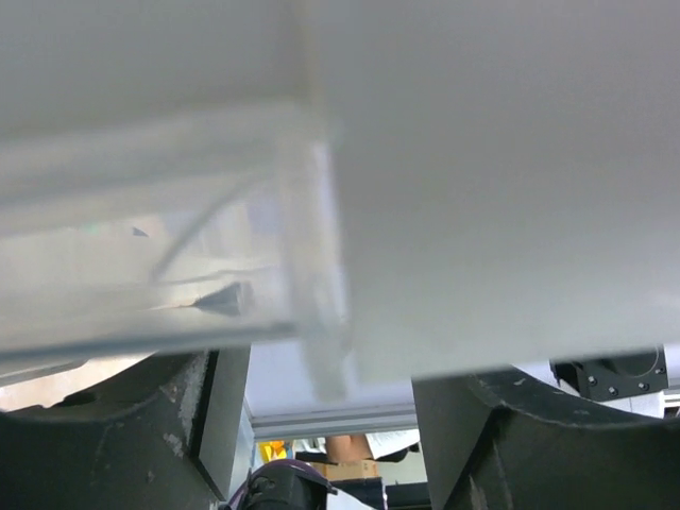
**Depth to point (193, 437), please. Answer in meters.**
0.086 m.

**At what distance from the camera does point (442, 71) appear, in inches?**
2.6 in.

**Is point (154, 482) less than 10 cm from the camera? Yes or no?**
Yes.

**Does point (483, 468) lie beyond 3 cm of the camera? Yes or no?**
Yes.

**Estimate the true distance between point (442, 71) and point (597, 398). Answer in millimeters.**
351 mm.

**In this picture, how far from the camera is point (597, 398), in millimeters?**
340 mm.

